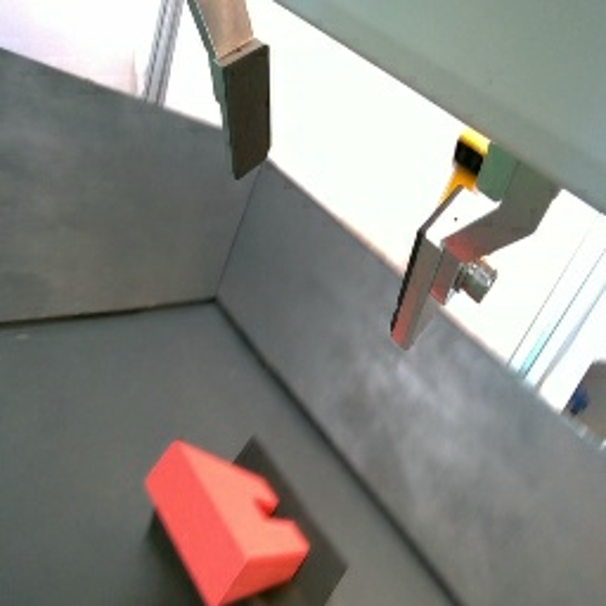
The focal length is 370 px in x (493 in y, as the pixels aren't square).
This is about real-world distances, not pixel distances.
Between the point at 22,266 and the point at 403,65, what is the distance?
1.347 ft

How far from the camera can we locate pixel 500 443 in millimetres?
422

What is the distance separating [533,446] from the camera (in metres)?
0.416

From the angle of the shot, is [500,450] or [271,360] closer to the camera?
[500,450]

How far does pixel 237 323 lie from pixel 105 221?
195 millimetres

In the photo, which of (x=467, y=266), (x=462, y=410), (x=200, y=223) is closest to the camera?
(x=467, y=266)

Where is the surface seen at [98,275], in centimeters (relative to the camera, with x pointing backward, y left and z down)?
(-41.9, 22.5, -2.6)

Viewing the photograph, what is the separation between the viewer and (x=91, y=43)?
2.786 feet

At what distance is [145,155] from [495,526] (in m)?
0.527

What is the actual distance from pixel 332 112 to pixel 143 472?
0.579m

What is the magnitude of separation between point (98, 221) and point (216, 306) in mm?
186

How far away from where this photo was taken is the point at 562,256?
49.6 centimetres

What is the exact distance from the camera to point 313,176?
2.346 feet

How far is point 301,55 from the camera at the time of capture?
740mm

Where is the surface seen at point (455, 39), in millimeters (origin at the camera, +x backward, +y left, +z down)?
(-64, -28, -35)

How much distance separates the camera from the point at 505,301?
1.761 feet

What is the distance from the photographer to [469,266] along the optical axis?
10.1 cm

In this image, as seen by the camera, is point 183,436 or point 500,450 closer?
point 183,436

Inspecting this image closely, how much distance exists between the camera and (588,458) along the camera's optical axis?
404 millimetres

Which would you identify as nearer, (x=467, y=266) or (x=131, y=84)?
(x=467, y=266)

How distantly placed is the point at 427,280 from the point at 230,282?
472mm

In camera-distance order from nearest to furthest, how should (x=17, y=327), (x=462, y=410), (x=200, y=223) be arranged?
(x=17, y=327)
(x=462, y=410)
(x=200, y=223)

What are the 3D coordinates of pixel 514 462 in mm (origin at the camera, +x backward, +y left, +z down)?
(-412, -246, 132)
